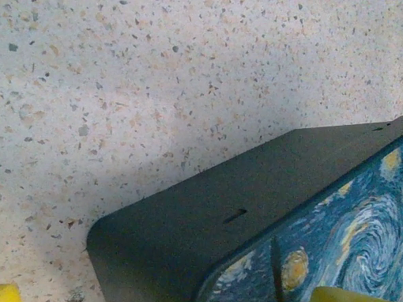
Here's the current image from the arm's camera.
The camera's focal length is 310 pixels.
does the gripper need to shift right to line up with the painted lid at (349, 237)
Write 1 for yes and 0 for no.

1

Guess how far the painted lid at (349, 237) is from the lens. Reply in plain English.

Measured from the camera, the painted lid at (349, 237) is 0.107 meters away.

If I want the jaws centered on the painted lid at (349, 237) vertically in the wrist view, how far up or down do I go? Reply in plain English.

Measured in the wrist cam image, the painted lid at (349, 237)'s vertical distance from the end effector's aim line is 0.009 meters up.

